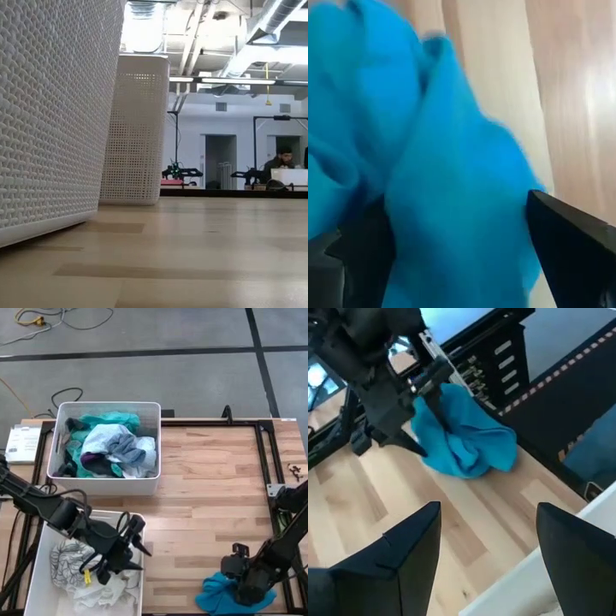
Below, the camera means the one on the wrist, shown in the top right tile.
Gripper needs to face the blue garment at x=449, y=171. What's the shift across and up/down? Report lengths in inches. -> left: 0.2, up: 0.7
